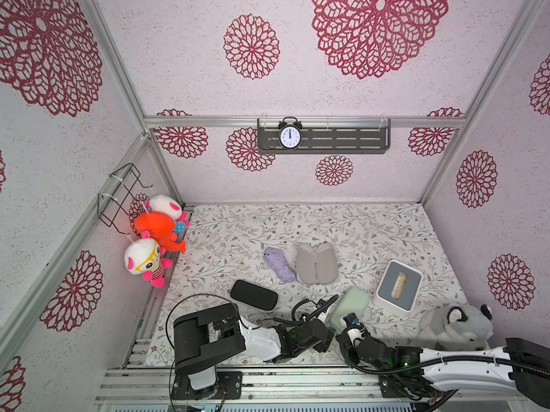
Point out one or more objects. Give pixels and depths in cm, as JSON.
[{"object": "orange plush whale", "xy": [159, 226], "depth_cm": 89.7}, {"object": "black alarm clock", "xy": [290, 136], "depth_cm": 91.9}, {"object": "white plush with yellow glasses", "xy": [143, 256], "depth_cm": 81.5}, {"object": "white rimmed grey tray", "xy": [398, 287], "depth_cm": 94.2}, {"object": "white pink plush doll", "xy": [162, 204], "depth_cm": 95.5}, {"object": "beige roll in tray", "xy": [397, 291], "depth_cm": 92.9}]
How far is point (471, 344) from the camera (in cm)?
67.7
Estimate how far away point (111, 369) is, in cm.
79.8
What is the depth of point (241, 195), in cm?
124.8
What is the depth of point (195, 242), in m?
1.097
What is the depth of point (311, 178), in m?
1.185
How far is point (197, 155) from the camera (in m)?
1.077
